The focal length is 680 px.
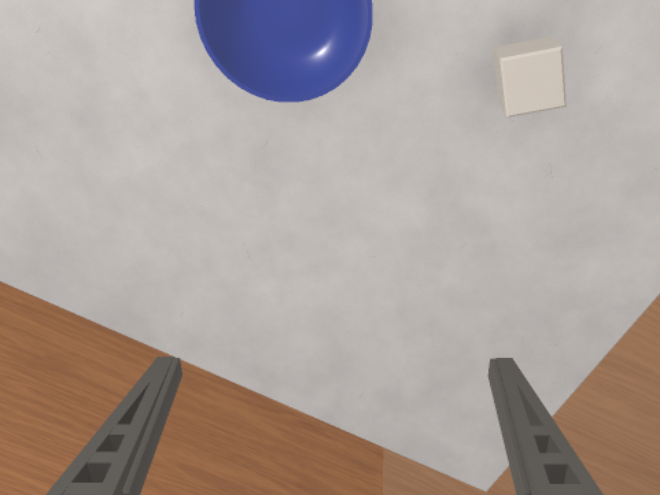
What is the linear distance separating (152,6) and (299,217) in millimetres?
169

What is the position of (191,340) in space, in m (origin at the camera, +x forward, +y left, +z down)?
(0.551, 0.111, 0.075)

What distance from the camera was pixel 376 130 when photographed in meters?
0.459

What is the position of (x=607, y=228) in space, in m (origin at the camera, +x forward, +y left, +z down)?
(0.477, -0.200, -0.014)

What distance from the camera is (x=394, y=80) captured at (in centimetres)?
44.2

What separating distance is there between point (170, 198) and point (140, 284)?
0.262 ft

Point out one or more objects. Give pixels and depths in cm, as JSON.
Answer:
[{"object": "bowl", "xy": [283, 8], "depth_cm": 42.4}]

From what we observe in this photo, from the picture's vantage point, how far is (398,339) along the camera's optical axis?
0.535m

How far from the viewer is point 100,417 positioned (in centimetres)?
75.7

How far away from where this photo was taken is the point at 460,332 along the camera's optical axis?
0.527 m

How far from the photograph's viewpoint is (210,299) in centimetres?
53.2

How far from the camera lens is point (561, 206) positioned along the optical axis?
18.58 inches

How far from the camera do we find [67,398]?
29.84 inches
